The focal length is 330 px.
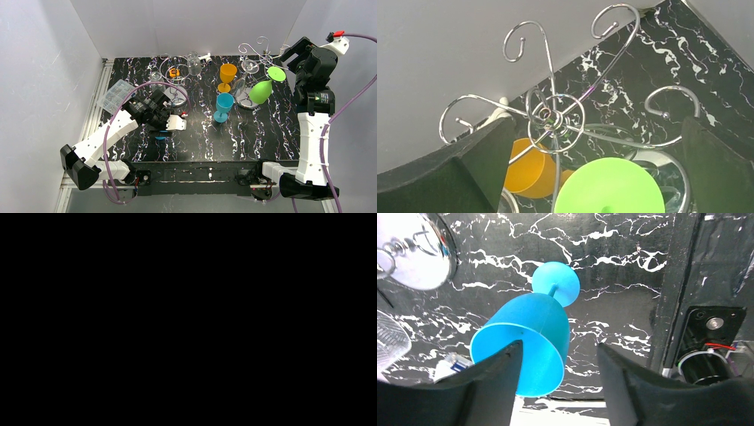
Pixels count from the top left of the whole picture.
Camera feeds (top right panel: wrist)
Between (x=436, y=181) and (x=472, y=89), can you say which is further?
(x=472, y=89)

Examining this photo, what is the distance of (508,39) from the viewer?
0.648m

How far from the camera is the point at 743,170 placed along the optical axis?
0.083 meters

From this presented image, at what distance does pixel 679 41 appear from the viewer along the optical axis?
2.106 ft

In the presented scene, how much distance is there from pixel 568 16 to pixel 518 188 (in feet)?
1.197

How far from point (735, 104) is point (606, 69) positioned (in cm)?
25.9

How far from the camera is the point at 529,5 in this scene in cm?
62.6

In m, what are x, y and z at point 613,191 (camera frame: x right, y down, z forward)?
(0.034, 0.058, 0.228)

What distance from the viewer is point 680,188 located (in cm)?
52.3

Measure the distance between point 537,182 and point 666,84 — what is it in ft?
1.022

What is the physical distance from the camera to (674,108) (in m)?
0.588

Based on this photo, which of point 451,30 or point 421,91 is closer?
point 451,30

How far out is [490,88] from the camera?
75.2 centimetres

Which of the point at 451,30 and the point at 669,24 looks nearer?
the point at 451,30

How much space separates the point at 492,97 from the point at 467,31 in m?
0.189

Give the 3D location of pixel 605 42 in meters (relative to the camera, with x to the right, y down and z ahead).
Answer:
(0.091, -0.146, 0.733)

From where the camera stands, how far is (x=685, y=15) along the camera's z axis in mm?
662
